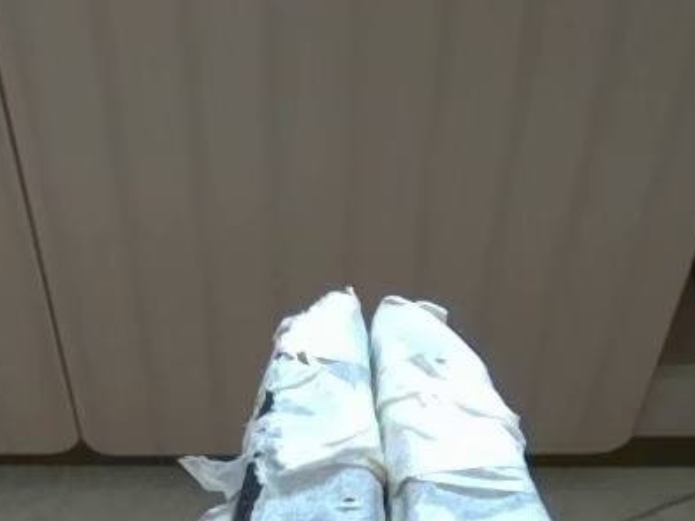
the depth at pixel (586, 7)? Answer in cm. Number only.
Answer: 63.7
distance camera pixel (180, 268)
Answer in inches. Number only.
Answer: 29.5
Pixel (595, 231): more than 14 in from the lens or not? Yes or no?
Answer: yes
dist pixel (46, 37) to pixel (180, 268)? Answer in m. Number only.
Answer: 0.182
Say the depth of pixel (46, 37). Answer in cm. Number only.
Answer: 62.9
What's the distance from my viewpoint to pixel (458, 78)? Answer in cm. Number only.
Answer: 66.1
